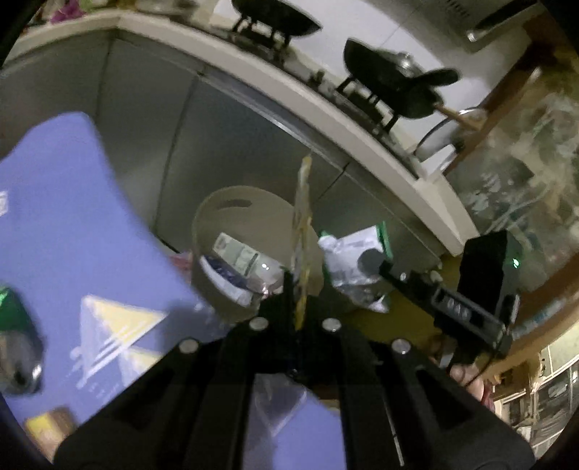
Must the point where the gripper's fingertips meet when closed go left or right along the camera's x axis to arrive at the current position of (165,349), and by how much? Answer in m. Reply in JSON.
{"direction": "left", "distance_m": 0.101}

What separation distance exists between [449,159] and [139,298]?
0.820m

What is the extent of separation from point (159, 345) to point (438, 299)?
0.216 m

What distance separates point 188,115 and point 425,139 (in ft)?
2.024

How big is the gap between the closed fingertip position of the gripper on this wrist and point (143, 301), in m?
0.126

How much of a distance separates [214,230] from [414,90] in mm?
517

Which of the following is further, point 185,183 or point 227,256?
point 185,183

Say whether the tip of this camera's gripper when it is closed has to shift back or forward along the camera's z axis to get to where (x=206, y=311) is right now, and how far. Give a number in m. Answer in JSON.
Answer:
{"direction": "forward", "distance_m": 0.043}

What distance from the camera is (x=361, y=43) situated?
1.227ft

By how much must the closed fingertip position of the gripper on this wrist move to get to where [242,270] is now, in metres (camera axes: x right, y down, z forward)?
(-0.076, 0.027, 0.200)

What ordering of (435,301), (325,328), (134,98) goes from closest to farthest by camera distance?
(325,328) → (435,301) → (134,98)

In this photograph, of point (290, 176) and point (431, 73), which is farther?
point (290, 176)

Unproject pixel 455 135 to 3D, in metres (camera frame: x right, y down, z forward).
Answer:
(0.502, -0.290, 0.508)

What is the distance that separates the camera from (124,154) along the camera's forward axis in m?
0.522

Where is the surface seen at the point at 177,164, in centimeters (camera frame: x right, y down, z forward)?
(-29.8, -16.9, 50.9)

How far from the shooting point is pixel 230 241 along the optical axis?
1.200ft

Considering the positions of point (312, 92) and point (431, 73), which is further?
point (312, 92)

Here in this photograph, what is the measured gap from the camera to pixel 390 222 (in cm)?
47.4

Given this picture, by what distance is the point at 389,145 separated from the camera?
445 millimetres

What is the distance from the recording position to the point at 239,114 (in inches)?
15.65

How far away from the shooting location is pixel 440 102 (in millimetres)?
402

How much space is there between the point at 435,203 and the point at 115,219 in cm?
60.1

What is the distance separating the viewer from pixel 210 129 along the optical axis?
0.429 m

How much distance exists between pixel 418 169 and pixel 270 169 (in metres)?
0.431

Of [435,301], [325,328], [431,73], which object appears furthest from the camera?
[431,73]

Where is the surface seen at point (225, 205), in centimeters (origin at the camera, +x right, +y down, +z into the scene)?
(-10.8, -3.9, 34.8)

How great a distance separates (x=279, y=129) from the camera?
0.403 meters
